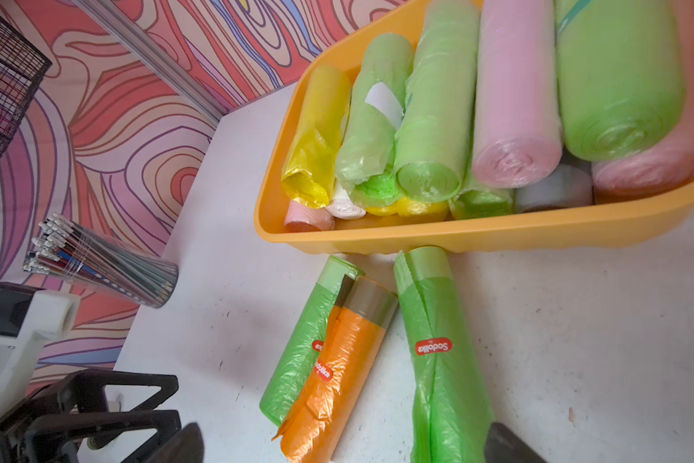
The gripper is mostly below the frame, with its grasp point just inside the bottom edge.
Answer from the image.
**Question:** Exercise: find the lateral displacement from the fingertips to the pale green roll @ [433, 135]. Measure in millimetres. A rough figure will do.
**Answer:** 59 millimetres right

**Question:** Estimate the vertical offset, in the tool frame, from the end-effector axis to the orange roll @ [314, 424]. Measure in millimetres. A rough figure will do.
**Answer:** 122 millimetres down

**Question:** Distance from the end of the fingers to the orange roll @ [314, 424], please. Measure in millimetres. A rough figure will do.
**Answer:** 159 millimetres

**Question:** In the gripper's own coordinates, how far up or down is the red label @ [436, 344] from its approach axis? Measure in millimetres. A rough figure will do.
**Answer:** 46 millimetres down

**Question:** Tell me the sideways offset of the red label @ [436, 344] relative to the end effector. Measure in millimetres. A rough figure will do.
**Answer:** 62 millimetres right

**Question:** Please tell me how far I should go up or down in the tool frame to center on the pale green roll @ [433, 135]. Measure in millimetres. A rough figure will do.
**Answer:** 72 millimetres up

